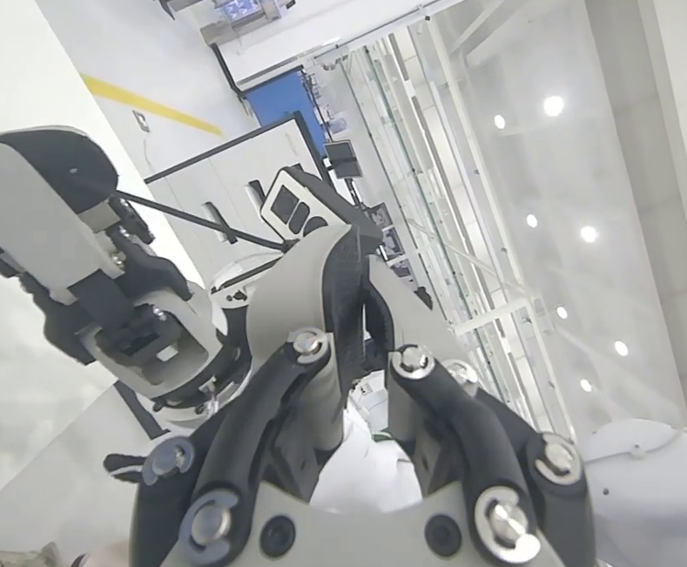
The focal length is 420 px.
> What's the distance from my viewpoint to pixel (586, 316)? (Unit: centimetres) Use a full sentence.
The estimated depth of pixel (586, 316) from the camera is 404.6 centimetres.
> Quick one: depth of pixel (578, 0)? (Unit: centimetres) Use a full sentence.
Measured from the camera, pixel (578, 0) is 257.7 centimetres away.
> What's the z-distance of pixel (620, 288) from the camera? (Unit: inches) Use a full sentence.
Pixel (620, 288) appears at a camera distance of 135.6 inches.
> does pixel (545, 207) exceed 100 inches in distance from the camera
Yes.
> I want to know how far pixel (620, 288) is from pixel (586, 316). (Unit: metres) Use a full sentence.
A straight line from pixel (620, 288) to pixel (586, 316) would be 0.674 metres long.
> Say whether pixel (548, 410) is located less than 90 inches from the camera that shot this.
No.
